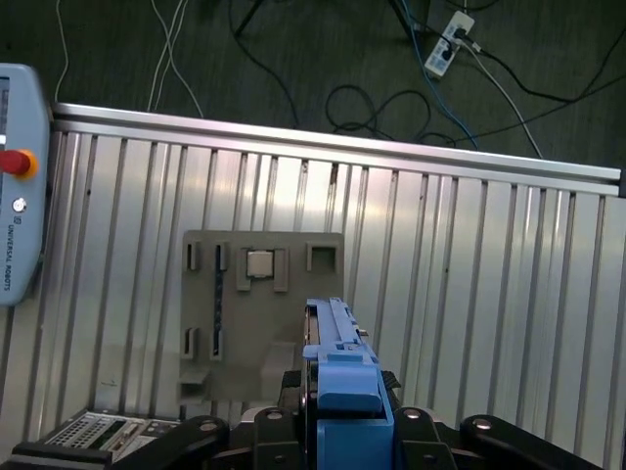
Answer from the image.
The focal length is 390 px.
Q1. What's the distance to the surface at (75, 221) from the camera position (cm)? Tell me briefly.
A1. In this image, the depth of the surface at (75, 221) is roughly 50.6 centimetres.

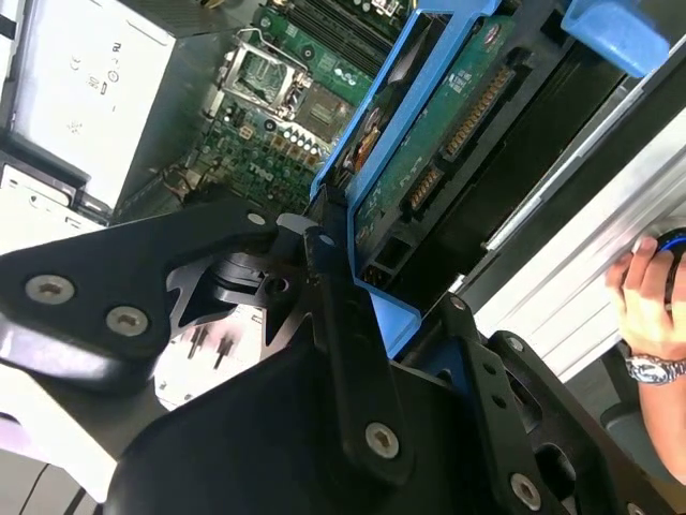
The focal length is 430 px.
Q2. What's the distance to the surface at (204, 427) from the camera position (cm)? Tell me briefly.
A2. In this image, the depth of the surface at (204, 427) is roughly 6.0 centimetres.

